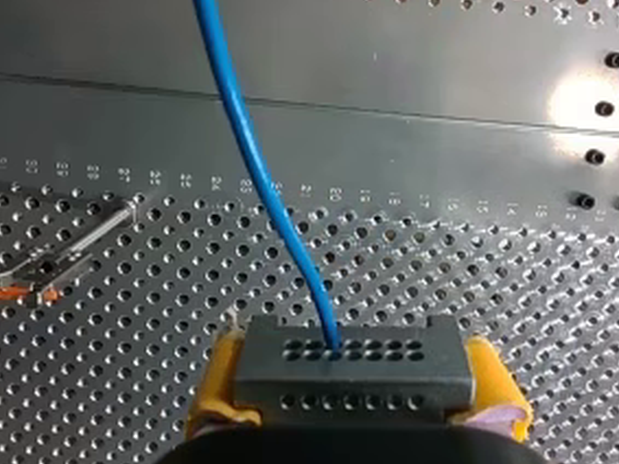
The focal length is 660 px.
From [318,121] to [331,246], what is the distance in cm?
8.4

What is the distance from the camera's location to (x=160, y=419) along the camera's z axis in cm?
49.1

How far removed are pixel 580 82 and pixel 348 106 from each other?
148 millimetres

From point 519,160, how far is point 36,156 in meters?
0.317

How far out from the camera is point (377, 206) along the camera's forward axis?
0.443 metres

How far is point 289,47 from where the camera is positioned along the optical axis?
0.419 m

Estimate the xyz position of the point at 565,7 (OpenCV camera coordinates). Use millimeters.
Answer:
(157, -137, 405)

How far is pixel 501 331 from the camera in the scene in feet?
1.518

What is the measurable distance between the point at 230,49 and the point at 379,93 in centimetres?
9.7

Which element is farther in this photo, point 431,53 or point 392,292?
point 392,292

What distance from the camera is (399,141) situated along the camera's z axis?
1.413 ft

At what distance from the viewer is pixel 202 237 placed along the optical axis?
453 mm

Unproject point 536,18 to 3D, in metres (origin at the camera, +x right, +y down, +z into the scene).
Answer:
(0.141, -0.132, 0.408)

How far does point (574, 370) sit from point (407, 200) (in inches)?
7.02

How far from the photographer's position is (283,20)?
1.362ft

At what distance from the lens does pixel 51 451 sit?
1.645 feet

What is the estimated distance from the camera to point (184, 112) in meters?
0.432

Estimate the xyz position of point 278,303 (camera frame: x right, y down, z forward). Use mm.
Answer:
(-22, 50, 464)

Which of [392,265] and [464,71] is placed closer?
[464,71]

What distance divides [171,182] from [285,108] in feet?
0.297
